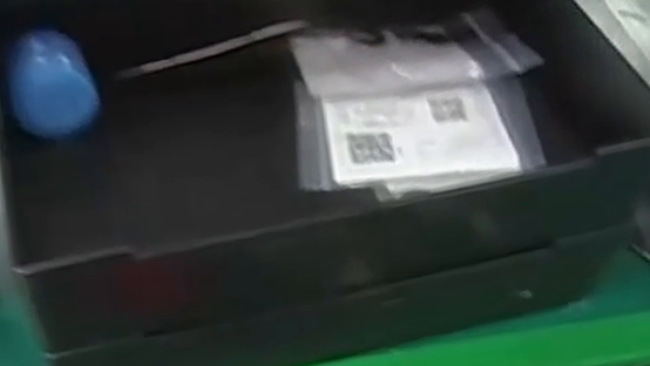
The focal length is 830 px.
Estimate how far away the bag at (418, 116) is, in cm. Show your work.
Edges: (294, 60), (542, 60)
True span ≈ 11.5 cm
Apparent span = 542 - 294 = 248 px
Distance = focal length × true span / apparent span = 830 × 11.5 / 248 = 38.5 cm
